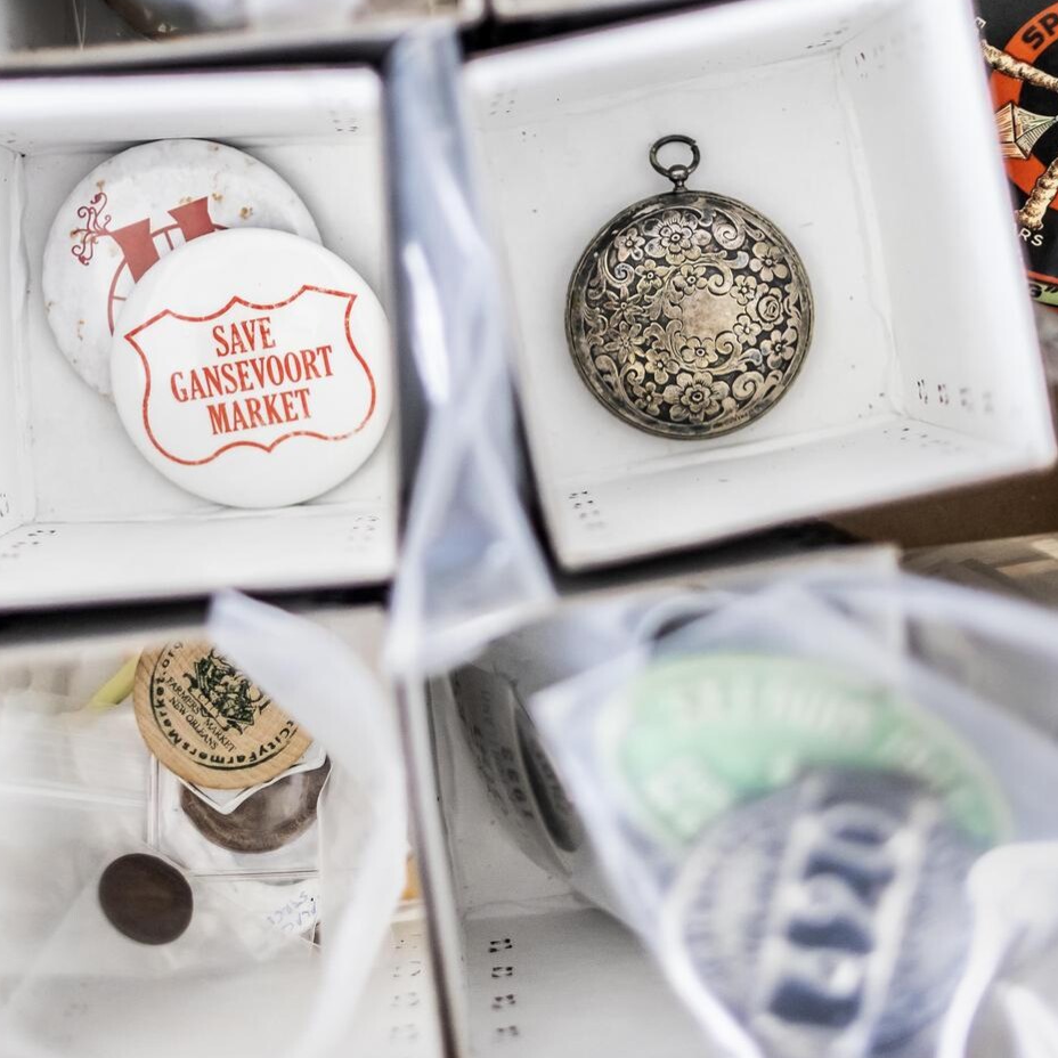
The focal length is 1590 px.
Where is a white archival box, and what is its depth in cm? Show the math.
Location: (853, 217)
Edges: (716, 7), (839, 509)
Size in pixels = sqrt((839 - 716)^2 + (509 - 7)^2) = 517 px
Physical size ≈ 9.8 cm
Distance from the camera = focal length * physical size / size in pixels = 1590 * 9.8 / 517 = 30.1 cm
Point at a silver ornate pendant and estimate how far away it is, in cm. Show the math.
Location: (689, 310)
Edges: (680, 135), (693, 438)
Size in pixels = sqrt((693 - 680)^2 + (438 - 135)^2) = 303 px
Physical size ≈ 5.8 cm
Distance from the camera = focal length * physical size / size in pixels = 1590 * 5.8 / 303 = 30.4 cm
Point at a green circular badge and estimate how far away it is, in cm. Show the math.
Location: (775, 739)
Edges: (607, 725), (985, 766)
Size in pixels = sqrt((985 - 607)^2 + (766 - 725)^2) = 380 px
Physical size ≈ 6.1 cm
Distance from the camera = focal length * physical size / size in pixels = 1590 * 6.1 / 380 = 25.5 cm
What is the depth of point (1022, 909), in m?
0.259
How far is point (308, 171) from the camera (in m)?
0.310
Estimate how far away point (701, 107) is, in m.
0.318
